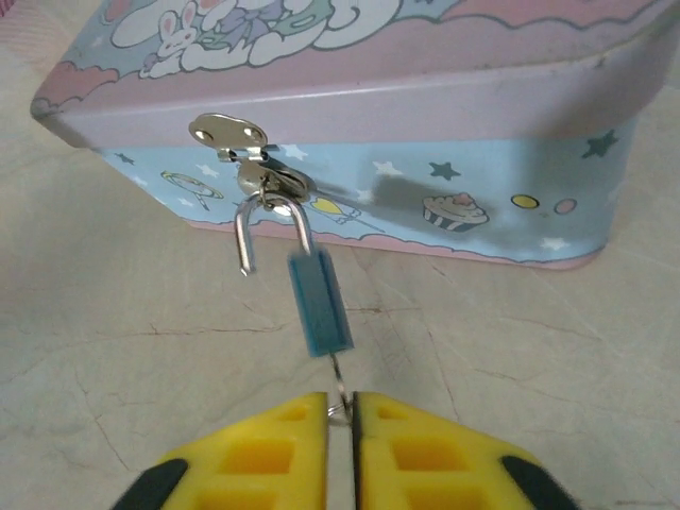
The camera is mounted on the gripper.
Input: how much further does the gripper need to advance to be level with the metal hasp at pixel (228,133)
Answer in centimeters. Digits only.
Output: 3.8
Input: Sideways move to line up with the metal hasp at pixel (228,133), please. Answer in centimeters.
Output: 2.8 left
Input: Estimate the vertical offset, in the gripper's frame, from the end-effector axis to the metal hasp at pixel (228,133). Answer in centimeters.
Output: 5.4 up
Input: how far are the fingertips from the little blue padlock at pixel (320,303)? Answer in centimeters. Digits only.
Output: 2.5
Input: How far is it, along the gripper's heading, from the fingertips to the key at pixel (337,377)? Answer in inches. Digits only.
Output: 1.2
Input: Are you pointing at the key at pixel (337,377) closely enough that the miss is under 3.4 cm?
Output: Yes
